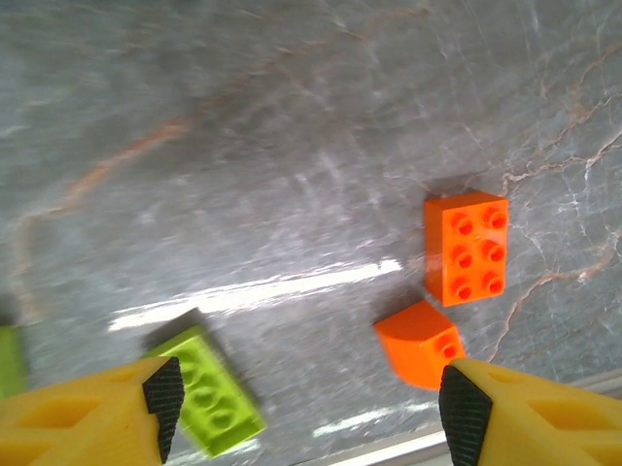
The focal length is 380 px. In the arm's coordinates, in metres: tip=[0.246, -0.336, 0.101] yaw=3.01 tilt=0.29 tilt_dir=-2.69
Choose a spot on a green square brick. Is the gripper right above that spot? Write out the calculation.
Green square brick: pixel (219, 416)
Going straight down, the gripper lands at: (265, 257)
Offset right in the picture ≈ -0.028 m
Offset up in the picture ≈ -0.078 m
Picture right, in the arm's axes = (cos(yaw), sin(yaw)) = (cos(3.01), sin(3.01)) = (-0.991, 0.131)
Picture up, in the arm's axes = (-sin(yaw), cos(yaw)) = (-0.131, -0.991)
Move = offset right · picture right + offset up · picture up = -0.028 · (-0.991, 0.131) + (-0.078) · (-0.131, -0.991) = (0.038, 0.074) m
Goal = tip + move = (0.246, -0.336) + (0.038, 0.074) = (0.284, -0.262) m
Distance to move = √(0.038² + 0.074²) = 0.083 m
Lined up (within 0.02 m)? 0.083 ≥ 0.02, so no
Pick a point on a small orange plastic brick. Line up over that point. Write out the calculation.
Small orange plastic brick: pixel (420, 340)
Going straight down, the gripper lands at: (265, 257)
Offset right in the picture ≈ 0.066 m
Offset up in the picture ≈ -0.039 m
Picture right, in the arm's axes = (cos(yaw), sin(yaw)) = (cos(3.01), sin(3.01)) = (-0.991, 0.131)
Picture up, in the arm's axes = (-sin(yaw), cos(yaw)) = (-0.131, -0.991)
Move = offset right · picture right + offset up · picture up = 0.066 · (-0.991, 0.131) + (-0.039) · (-0.131, -0.991) = (-0.060, 0.047) m
Goal = tip + move = (0.246, -0.336) + (-0.060, 0.047) = (0.186, -0.289) m
Distance to move = √((-0.060)² + 0.047²) = 0.076 m
Lined up already (within 0.02 m)? 0.076 ≥ 0.02, so no
